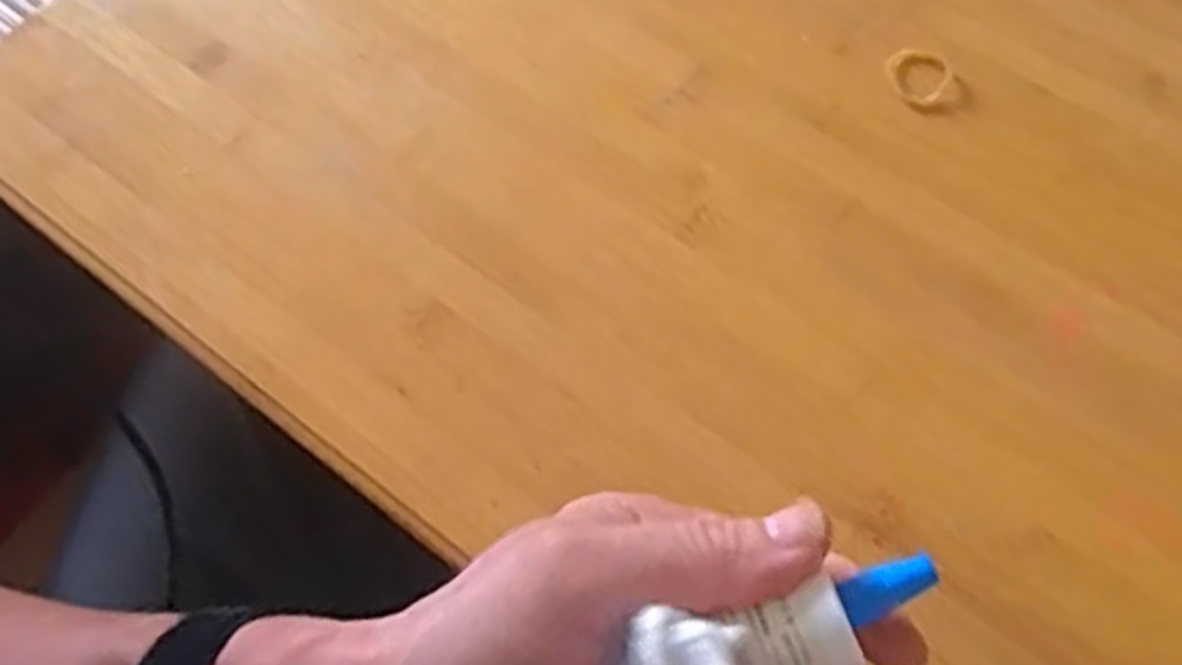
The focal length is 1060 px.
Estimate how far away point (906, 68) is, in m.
0.46
